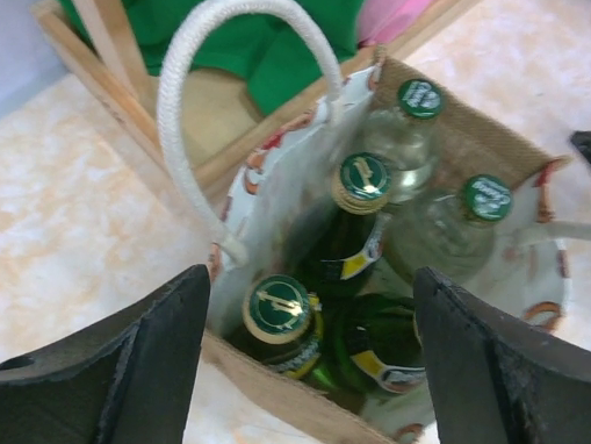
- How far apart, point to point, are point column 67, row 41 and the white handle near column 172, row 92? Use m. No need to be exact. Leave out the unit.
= 0.29
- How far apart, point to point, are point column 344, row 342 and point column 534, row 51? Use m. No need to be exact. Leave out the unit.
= 0.42
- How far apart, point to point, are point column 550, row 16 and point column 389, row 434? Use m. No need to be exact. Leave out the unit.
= 0.50
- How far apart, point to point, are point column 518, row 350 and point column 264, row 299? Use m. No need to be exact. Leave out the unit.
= 0.12
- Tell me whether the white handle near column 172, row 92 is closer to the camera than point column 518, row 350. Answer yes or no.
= no
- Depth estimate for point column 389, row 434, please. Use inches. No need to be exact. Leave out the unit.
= 9
